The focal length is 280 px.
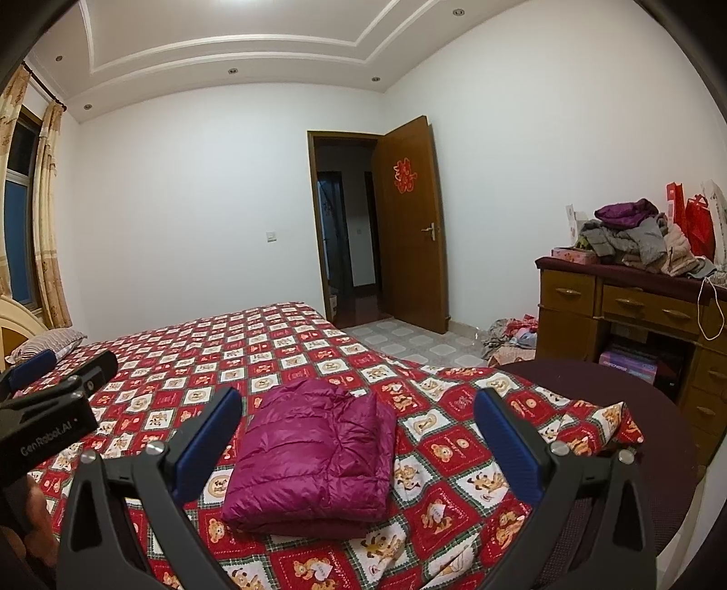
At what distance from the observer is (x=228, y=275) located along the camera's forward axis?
2145mm

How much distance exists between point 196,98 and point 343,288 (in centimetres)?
276.6

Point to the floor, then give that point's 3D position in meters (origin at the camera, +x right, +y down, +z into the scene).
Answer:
(453, 350), at (0.753, 0.297, 2.106)

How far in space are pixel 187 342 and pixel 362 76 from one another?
2.94m

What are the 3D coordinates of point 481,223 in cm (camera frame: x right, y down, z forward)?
(92.7, -66.9, 187.2)

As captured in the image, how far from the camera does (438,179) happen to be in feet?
7.00

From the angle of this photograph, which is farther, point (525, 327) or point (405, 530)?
point (525, 327)

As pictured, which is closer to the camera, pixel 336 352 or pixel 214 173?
pixel 336 352

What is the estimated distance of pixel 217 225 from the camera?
205.7 centimetres

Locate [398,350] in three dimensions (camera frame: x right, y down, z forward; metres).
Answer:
(0.338, 0.312, 2.292)

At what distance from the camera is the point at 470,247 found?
2036 millimetres

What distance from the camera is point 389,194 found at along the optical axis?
271.3 cm

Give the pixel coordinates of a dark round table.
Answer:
(636, 409)

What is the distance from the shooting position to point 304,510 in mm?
232

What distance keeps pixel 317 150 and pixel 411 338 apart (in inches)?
88.53

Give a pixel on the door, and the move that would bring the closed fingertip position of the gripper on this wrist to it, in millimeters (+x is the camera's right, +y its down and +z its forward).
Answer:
(413, 227), offset (522, -829, 2364)

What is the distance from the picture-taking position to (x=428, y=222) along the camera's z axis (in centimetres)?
229.2

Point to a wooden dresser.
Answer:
[636, 318]

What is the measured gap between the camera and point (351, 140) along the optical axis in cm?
252.8

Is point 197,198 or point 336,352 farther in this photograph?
point 197,198

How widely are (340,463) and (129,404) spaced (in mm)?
639
